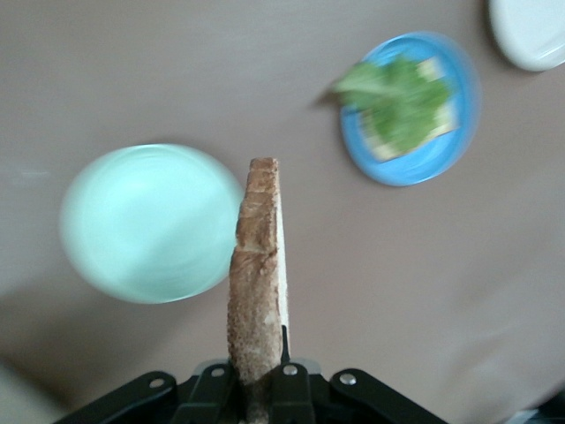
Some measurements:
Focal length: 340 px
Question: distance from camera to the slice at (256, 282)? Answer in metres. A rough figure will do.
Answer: Around 0.12 m

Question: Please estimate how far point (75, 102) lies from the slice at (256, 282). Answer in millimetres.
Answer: Around 383 mm

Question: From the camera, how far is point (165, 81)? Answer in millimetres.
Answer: Around 405 mm

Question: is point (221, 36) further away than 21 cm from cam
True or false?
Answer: True

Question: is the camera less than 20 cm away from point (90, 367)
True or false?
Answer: False

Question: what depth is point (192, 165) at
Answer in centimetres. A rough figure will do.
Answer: Around 42 cm

